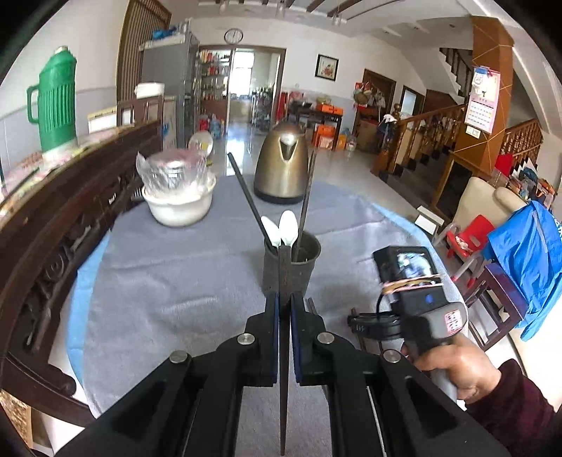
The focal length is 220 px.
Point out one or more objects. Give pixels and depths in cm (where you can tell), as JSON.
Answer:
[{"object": "green thermos", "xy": [56, 102]}, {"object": "dark utensil cup", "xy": [291, 264]}, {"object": "brass kettle", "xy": [281, 165], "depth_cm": 53.6}, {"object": "dark chopstick", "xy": [283, 368]}]

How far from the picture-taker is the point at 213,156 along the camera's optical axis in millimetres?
2751

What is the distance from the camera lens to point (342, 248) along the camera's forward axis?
0.479 m

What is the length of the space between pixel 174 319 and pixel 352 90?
5.207 m

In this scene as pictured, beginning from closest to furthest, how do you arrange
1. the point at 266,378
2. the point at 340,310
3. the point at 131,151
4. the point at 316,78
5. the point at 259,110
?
the point at 266,378 → the point at 340,310 → the point at 131,151 → the point at 316,78 → the point at 259,110

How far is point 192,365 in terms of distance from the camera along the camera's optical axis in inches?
2.59

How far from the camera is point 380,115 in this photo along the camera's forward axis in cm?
414.9

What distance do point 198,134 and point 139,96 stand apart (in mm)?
872

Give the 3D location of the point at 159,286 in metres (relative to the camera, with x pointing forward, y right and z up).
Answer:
(0.326, -0.210, -0.078)

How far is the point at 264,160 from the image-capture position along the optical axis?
55.2cm

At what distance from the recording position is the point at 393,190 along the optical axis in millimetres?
2677

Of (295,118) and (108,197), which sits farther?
(295,118)

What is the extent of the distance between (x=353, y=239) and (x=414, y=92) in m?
5.863

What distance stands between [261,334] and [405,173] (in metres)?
3.390

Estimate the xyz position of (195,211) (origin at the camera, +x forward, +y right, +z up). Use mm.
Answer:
(450, -189, 66)

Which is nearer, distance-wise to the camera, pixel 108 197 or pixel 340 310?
pixel 340 310

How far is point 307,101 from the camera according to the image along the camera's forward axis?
3731 mm

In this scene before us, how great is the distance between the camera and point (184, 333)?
0.271 meters
